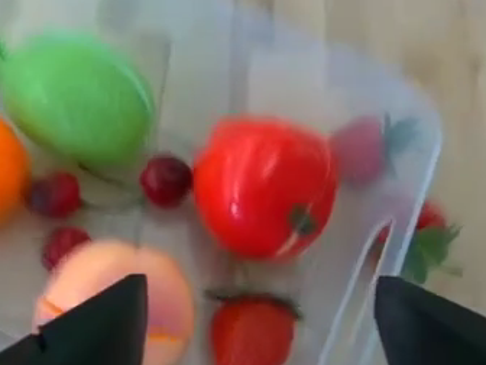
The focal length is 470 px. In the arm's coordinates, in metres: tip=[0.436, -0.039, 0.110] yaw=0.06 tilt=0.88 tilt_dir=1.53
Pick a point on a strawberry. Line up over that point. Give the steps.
Strawberry: at (246, 342)
Where the gripper would land: (227, 361)
Error right in the image ≈ 0.006 m
Error up in the image ≈ 0.007 m
Image right, in the arm's axes = (cos(yaw), sin(yaw)) = (cos(0.06), sin(0.06)) = (0.998, 0.060)
Image up, in the arm's axes = (-sin(yaw), cos(yaw)) = (-0.060, 0.998)
Move = error right × image right + error up × image up = 0.006 × (0.998, 0.060) + 0.007 × (-0.060, 0.998) = (0.006, 0.007) m
New position = tip + move = (0.436, -0.039) + (0.006, 0.007) = (0.442, -0.032) m
Distance to move = √(0.006² + 0.007²) = 0.009 m
Lined up to begin with (within 0.02 m)? 0.009 < 0.02, so yes
